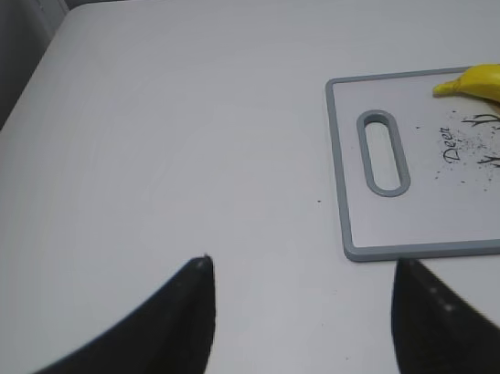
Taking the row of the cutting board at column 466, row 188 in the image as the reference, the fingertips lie below it.
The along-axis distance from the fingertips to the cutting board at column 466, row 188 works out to 27.2 centimeters.
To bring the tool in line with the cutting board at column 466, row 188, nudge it right.
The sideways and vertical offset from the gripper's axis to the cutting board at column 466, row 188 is 14.9 centimeters right and 8.2 centimeters down.
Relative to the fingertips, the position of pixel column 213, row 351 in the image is lower.
